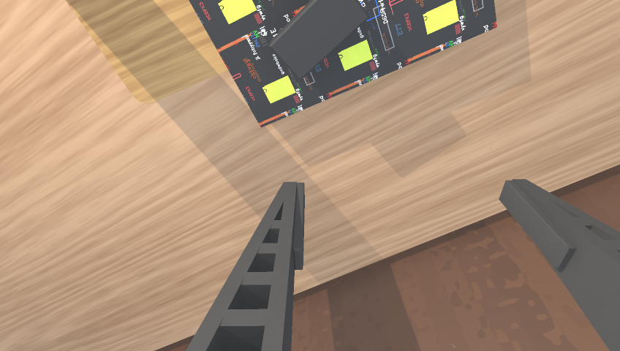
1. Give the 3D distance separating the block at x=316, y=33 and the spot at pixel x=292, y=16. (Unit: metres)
0.040
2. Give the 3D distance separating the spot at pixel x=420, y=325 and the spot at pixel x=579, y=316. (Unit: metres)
0.155
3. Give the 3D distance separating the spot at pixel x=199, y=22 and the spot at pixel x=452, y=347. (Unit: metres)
0.420
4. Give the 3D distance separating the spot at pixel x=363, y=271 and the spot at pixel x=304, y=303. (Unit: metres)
0.106
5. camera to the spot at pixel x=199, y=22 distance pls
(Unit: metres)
0.297
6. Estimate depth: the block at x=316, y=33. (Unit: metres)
0.243
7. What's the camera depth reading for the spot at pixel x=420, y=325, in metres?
0.388
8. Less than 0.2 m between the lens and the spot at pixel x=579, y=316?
no
